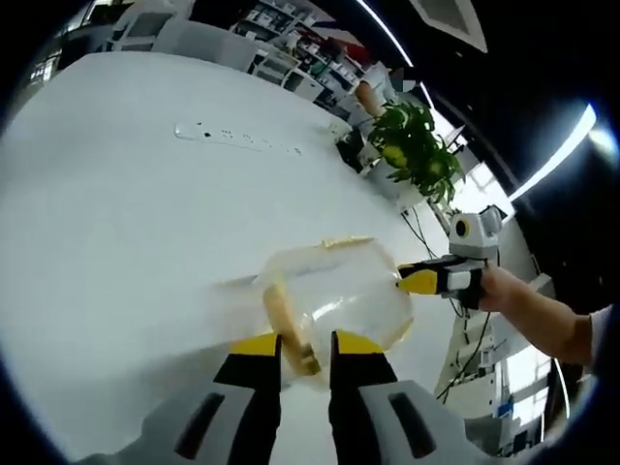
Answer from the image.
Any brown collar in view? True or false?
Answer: false
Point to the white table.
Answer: x=145, y=223
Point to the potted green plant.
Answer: x=418, y=145
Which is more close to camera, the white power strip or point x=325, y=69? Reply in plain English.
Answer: Looking at the white power strip and point x=325, y=69, what sits nearer the lens is the white power strip.
